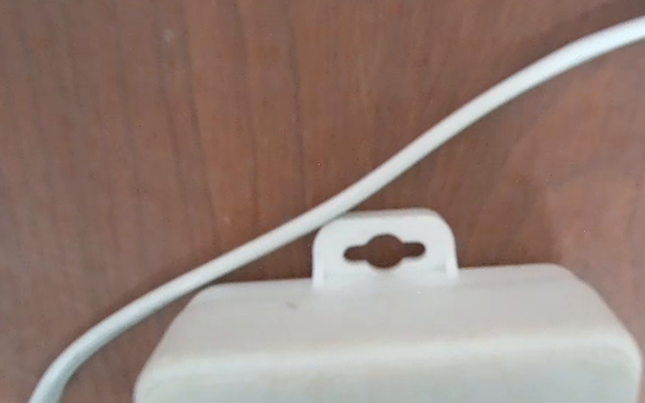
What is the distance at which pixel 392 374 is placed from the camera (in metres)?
0.07

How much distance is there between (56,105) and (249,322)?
45mm

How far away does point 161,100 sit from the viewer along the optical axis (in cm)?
8.2

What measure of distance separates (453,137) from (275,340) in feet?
0.14

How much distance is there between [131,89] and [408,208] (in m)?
0.05

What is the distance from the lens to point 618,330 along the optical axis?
0.06 meters

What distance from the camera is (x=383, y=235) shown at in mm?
86

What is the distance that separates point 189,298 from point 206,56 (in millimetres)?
42

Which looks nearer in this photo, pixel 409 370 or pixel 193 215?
pixel 409 370

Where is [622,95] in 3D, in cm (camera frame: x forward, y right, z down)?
(7.3, 5.1, -1.7)

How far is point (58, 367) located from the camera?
0.324 ft

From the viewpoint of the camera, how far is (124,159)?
0.09 metres

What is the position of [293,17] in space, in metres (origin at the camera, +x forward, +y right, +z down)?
(0.076, -0.004, -0.026)

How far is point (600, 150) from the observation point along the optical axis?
0.250 feet

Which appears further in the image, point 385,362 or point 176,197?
point 176,197

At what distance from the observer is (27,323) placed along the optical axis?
0.10 meters

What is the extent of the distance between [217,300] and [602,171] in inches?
2.80

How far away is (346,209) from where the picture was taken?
8.3cm

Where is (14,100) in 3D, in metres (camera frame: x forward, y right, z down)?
(0.085, -0.047, -0.015)

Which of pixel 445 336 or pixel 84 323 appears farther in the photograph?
pixel 84 323
